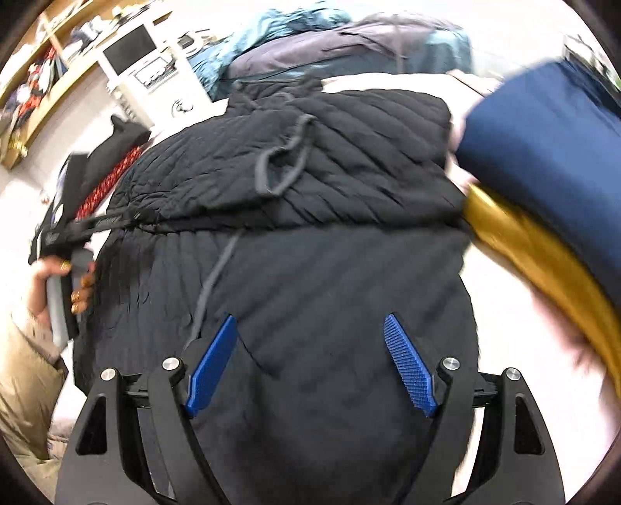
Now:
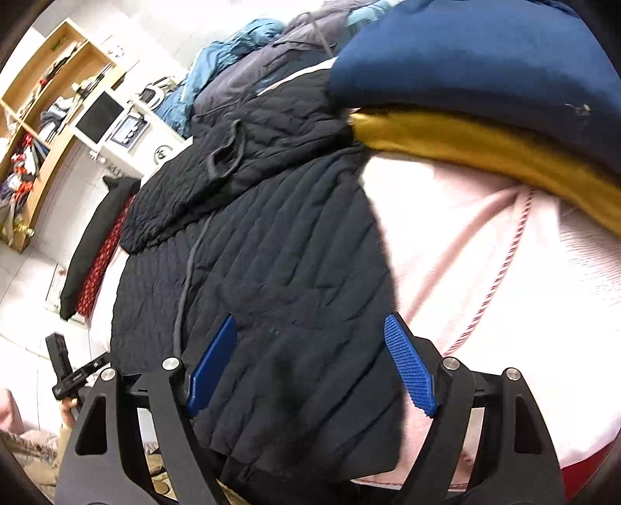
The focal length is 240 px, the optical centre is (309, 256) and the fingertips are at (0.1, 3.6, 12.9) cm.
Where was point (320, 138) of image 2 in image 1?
[439, 208]
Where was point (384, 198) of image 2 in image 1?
[485, 306]
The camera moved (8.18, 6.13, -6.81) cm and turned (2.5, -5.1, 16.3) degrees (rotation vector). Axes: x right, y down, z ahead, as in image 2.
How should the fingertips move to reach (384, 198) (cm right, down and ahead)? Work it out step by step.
Match in image 1: (485, 306)
Lens distortion: too large to triangulate
Estimated depth ≈ 20.8 cm
Right of the camera ≈ 6.9 cm
Down from the camera ≈ -5.4 cm
From the fingertips = (right, down, depth) - fingertips = (6.9, -5.4, 20.8) - (0.1, 3.6, 12.9) = (6.8, -9.0, 7.9) cm
Is that point where the fingertips would close? no
